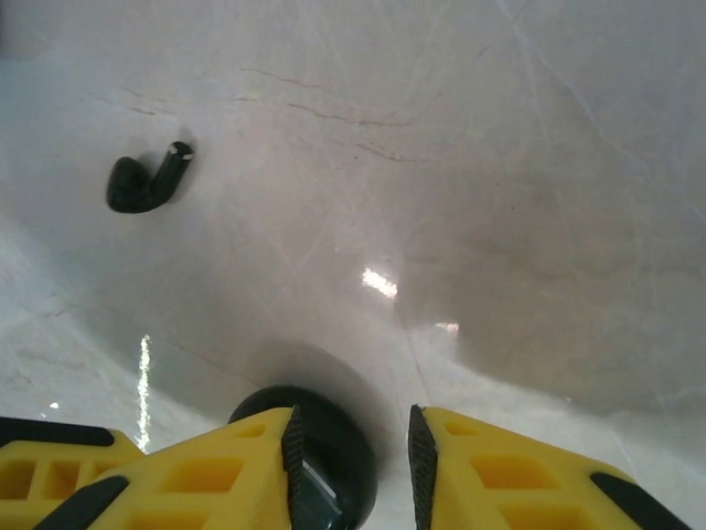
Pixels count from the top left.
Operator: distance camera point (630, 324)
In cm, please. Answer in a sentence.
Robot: Point (630, 324) has a depth from the camera of 8.1 centimeters.
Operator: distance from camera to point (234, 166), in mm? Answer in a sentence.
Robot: Point (234, 166) lies at roughly 112 millimeters from the camera.
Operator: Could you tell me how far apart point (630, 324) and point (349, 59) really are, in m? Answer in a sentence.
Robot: The straight-line distance between point (630, 324) and point (349, 59) is 0.075 meters.
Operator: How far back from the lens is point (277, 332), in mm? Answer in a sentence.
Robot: The range from the camera to point (277, 332) is 128 millimeters.
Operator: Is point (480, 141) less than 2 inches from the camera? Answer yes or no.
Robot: no
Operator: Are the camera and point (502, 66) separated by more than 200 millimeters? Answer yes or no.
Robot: no
